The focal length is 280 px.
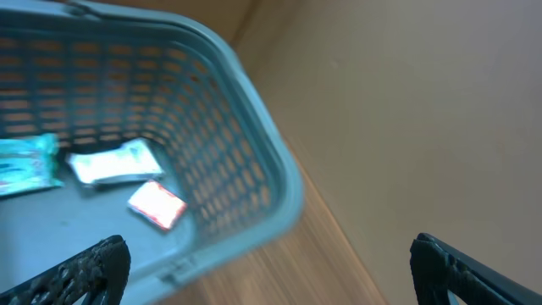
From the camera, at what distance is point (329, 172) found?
0.694 meters

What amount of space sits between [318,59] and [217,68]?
337mm

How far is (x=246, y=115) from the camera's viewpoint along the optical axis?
0.356 metres

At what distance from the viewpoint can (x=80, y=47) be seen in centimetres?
30.7

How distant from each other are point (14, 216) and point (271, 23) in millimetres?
609

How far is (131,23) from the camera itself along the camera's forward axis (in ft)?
1.029

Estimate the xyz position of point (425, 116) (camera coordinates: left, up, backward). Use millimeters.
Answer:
(-284, 67, -503)

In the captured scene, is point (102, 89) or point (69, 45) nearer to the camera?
point (69, 45)

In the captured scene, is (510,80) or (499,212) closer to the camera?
(510,80)

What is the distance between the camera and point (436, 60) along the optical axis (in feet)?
1.538

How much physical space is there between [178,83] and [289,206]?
0.257 meters

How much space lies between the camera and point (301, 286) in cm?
56.9

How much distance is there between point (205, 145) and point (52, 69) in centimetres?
20.7

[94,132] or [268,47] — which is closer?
[94,132]

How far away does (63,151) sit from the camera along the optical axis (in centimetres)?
41.7

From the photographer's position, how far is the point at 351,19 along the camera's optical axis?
21.97 inches

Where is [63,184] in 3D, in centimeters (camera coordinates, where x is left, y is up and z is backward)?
(31.3, -4.7, -41.0)

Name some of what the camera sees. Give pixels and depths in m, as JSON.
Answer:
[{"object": "white packet", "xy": [111, 163], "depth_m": 0.435}, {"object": "teal packet", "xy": [25, 165], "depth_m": 0.366}, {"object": "small red packet", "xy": [157, 206], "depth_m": 0.443}]
